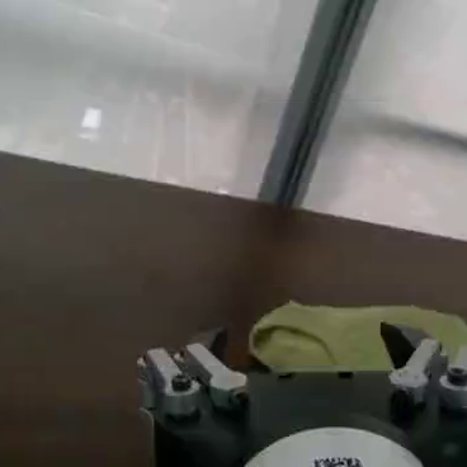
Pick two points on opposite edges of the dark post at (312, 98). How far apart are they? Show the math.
Real span ≈ 9.4 cm
Endpoints: (291, 90), (336, 107)
Apparent span = √((336 - 291)² + (107 - 90)²) = 48 px
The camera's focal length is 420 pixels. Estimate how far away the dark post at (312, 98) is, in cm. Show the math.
Distance = focal length · real span / apparent span = 420 · 9.4 / 48 = 82.2 cm
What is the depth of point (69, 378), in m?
0.330
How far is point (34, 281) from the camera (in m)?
0.402
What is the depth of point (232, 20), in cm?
69.9
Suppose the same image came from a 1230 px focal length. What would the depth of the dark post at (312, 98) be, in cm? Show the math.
Distance = focal length · real span / apparent span = 1230 · 9.4 / 48 = 240.9 cm
